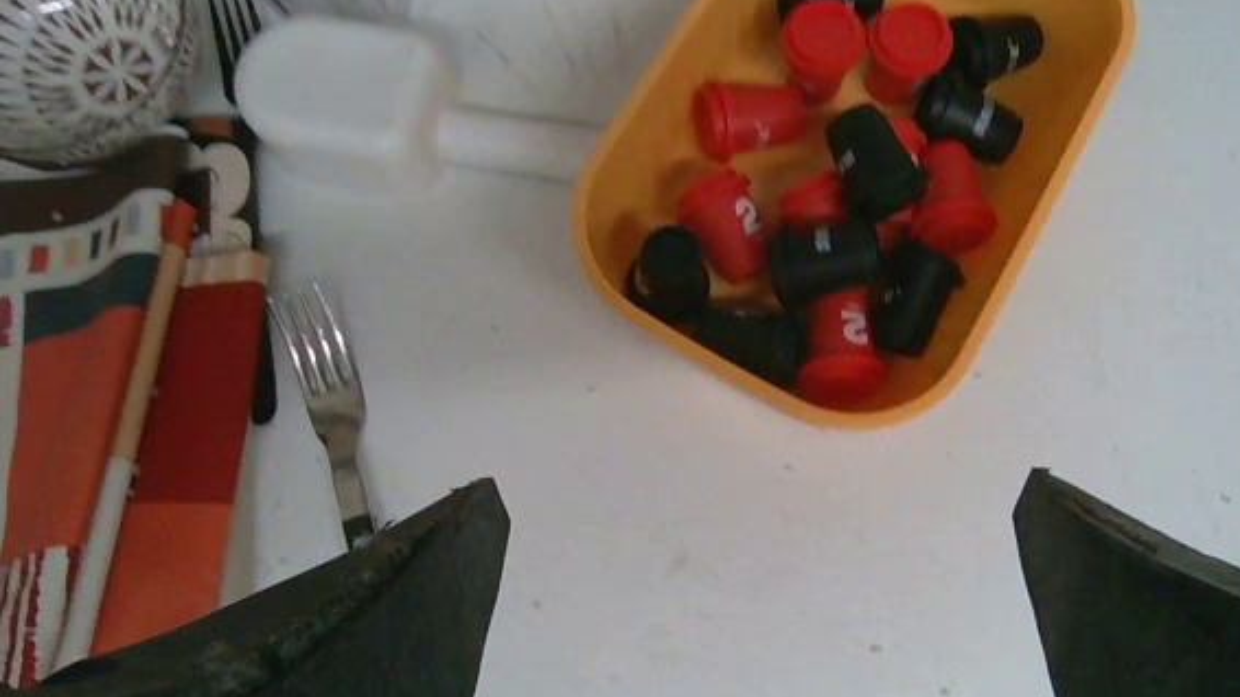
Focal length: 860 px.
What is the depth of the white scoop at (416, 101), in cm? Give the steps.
True span ~ 6.7 cm
Opposite edges: (401, 192), (428, 39)
Span in pixels = sqrt((428 - 401)**2 + (192 - 39)**2) = 155 px
Distance from the camera = focal length * true span / span in pixels = 860 * 6.7 / 155 = 37.2 cm
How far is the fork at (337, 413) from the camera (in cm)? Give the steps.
True span ~ 2.3 cm
Opposite edges: (312, 421), (364, 405)
Span in pixels = sqrt((364 - 312)**2 + (421 - 405)**2) = 54 px
Distance from the camera = focal length * true span / span in pixels = 860 * 2.3 / 54 = 36.6 cm
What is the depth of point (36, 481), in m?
0.328
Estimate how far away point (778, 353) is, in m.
0.344
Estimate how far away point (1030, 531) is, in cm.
13.1
